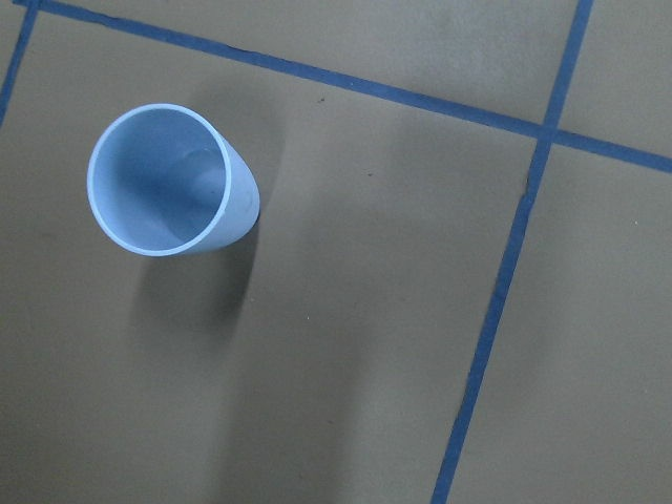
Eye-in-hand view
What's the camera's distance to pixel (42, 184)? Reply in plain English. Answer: Roughly 37.0 cm from the viewpoint.
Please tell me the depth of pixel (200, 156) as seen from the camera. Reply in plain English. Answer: Estimated at 33.4 cm.
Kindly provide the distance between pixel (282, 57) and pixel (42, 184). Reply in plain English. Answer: I get 20.7 cm.
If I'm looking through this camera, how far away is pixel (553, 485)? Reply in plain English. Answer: Depth: 32.5 cm.
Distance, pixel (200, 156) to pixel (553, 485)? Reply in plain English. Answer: Approximately 32.7 cm.
